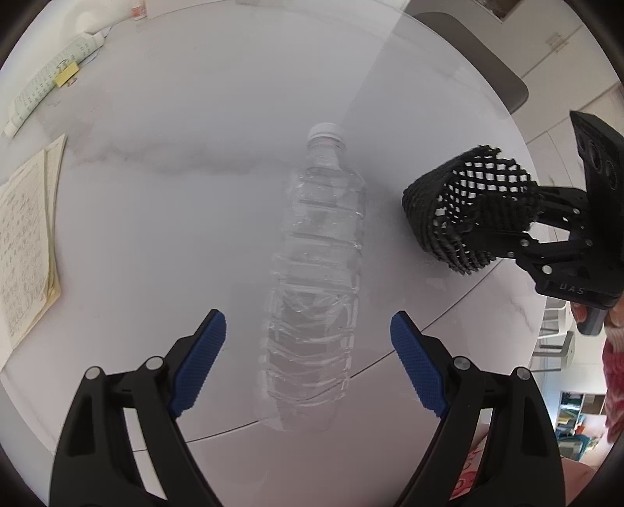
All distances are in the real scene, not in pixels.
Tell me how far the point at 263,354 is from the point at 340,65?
348 millimetres

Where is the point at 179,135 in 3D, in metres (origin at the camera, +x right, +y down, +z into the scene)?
(-0.122, -0.113, 0.185)

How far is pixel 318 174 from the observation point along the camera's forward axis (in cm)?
20.5

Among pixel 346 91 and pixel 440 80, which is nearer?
pixel 346 91

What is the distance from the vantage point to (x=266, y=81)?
0.713 feet

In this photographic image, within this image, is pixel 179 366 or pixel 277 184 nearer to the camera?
pixel 179 366

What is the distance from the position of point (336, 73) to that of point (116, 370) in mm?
399

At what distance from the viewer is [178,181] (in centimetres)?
17.8

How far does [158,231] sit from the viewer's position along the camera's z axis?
167 mm

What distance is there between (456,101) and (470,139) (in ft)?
0.308

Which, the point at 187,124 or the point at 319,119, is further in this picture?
the point at 319,119

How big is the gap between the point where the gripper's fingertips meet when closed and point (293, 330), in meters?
0.051

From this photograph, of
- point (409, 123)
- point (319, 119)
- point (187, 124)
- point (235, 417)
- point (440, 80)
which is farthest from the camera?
point (440, 80)

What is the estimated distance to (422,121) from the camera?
0.841 ft

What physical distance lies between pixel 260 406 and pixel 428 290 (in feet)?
0.595

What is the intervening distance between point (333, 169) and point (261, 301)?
13.1cm

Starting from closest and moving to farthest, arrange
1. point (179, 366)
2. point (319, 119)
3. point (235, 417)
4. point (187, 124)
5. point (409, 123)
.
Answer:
point (179, 366), point (235, 417), point (187, 124), point (319, 119), point (409, 123)

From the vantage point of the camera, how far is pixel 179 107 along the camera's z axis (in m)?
0.191

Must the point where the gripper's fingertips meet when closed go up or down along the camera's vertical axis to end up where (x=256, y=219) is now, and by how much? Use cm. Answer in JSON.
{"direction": "up", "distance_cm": 6.2}

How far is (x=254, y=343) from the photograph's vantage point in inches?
6.62

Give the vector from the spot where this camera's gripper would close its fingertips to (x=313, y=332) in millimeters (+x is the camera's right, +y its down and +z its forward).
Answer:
(5, 25, 47)

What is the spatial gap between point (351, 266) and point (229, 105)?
0.199m

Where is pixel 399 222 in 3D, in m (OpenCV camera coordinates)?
(0.087, -0.029, 0.214)

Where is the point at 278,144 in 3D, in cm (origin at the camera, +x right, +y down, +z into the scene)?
(-2.7, -10.0, 20.3)

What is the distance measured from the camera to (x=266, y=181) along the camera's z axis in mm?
194

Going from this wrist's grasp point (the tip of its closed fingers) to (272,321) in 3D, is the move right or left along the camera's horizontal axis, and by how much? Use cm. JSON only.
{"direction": "left", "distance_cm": 2.6}

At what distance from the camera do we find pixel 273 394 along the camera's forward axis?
0.535ft
